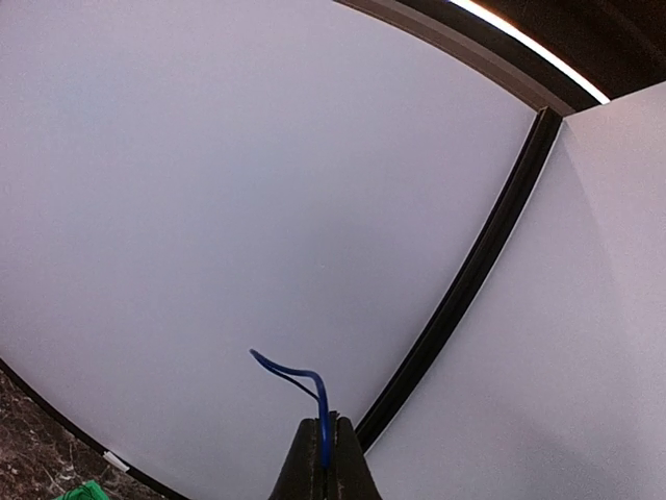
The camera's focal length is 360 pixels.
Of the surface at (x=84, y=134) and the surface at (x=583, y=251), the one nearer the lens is the surface at (x=583, y=251).
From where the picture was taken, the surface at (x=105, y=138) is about 490 mm away.
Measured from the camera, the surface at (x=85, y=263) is 532 mm away.
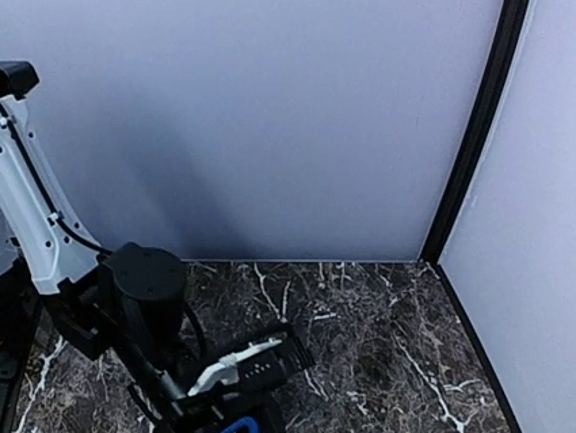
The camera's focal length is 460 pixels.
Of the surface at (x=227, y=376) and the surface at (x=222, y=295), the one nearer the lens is the surface at (x=227, y=376).
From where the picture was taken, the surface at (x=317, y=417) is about 578 mm away.
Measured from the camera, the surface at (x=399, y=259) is 950 mm away.
